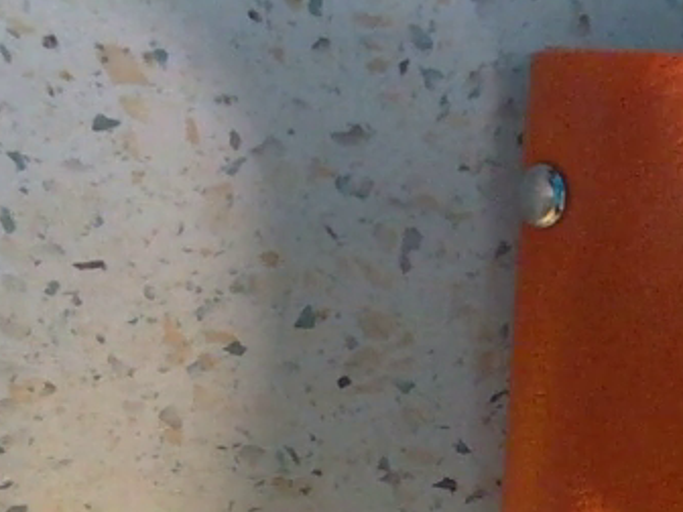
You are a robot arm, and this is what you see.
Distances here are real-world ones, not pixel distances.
How distant is the spot at (33, 336) from the spot at (677, 462)?
Around 7.0 centimeters.

Camera distance of the spot at (11, 208)?
Around 8.6 centimeters.

Estimate the distance that separates the spot at (529, 76) and the spot at (11, 208).
Around 5.6 centimeters.

What depth would a depth sensor at the camera report for the spot at (677, 462)?
Around 7.9 centimeters.

Please determine how far apart the spot at (545, 340) and the spot at (513, 21) are.
Around 3.4 centimeters.

